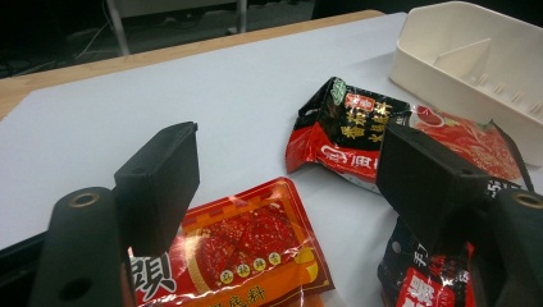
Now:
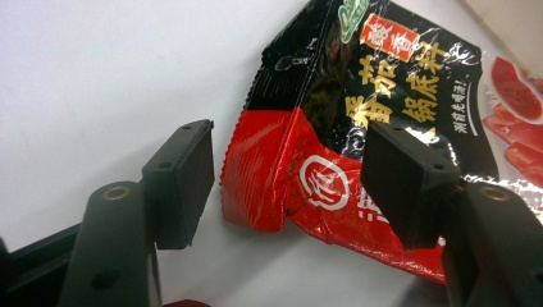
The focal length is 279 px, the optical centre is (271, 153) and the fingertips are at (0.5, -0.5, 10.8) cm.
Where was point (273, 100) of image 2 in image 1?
[305, 125]
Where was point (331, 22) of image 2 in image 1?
[328, 96]
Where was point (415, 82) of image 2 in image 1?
[376, 119]
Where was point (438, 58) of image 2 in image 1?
[387, 108]
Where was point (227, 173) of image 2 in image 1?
[288, 151]
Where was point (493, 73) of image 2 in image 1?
[417, 112]
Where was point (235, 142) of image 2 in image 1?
[290, 142]
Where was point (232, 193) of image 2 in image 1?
[291, 157]
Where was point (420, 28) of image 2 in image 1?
[376, 97]
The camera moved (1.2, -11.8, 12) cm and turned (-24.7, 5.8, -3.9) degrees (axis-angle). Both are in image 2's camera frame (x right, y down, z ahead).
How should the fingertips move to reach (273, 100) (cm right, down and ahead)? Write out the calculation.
Match in image 1: (305, 125)
Lens distortion: small
Without the rotation = (305, 125) rotated by (24.7, -5.8, 3.9) degrees = (286, -8)
Parallax in y = -8 - 100 = -108 px
Pixels from centre = -8 - 153 = -161 px
Depth = (focal length * move down - pixels from centre * move ahead) / parallax = (279 * (-11.8) - (-161) * 12) / (-108) = (-3292.2 - (-1932)) / (-108) = -1360.2 / (-108) = 12.6 cm
Right of the camera = (x - centre x) * depth / focal length = (273 - 271) * 12.6 / 279 = 0.1 cm
Down from the camera = (y - centre y) * depth / focal length = (100 - 153) * 12.6 / 279 = -2.4 cm
From the fingertips = (right, down, depth) - fingertips = (0.1, -2.4, 12.6) - (0.5, -0.5, 10.8) = (-0.4, -1.9, 1.8) cm
Would the fingertips close on that exact spot? no
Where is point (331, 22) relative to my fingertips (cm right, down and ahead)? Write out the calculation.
Match in image 1: (328, 96)
Lens distortion: small
Without the rotation = (328, 96) rotated by (24.7, -5.8, 3.9) degrees = (316, -45)
Parallax in y = -45 - 22 = -67 px
Pixels from centre = -45 - 153 = -198 px
Depth = (focal length * move down - pixels from centre * move ahead) / parallax = (279 * (-11.8) - (-198) * 12) / (-67) = (-3292.2 - (-2376)) / (-67) = -916.2 / (-67) = 13.7 cm
Right of the camera = (x - centre x) * depth / focal length = (331 - 271) * 13.7 / 279 = 2.9 cm
Down from the camera = (y - centre y) * depth / focal length = (22 - 153) * 13.7 / 279 = -6.4 cm
From the fingertips = (right, down, depth) - fingertips = (2.9, -6.4, 13.7) - (0.5, -0.5, 10.8) = (2.4, -5.9, 2.9) cm
Would the fingertips close on that exact spot? no
